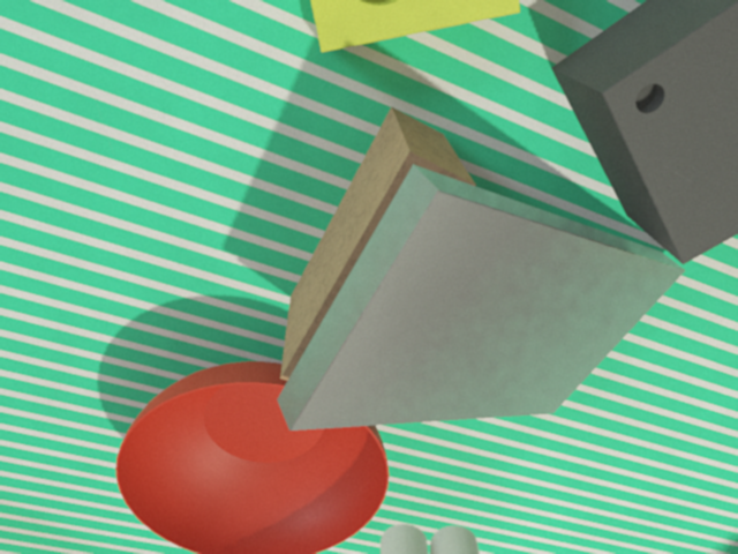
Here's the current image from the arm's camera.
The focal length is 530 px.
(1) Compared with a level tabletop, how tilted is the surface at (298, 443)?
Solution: 0°
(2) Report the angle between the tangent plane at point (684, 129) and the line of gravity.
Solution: 90°
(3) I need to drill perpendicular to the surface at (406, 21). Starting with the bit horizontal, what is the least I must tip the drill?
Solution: 90°
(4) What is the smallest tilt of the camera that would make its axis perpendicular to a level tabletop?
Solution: 31°
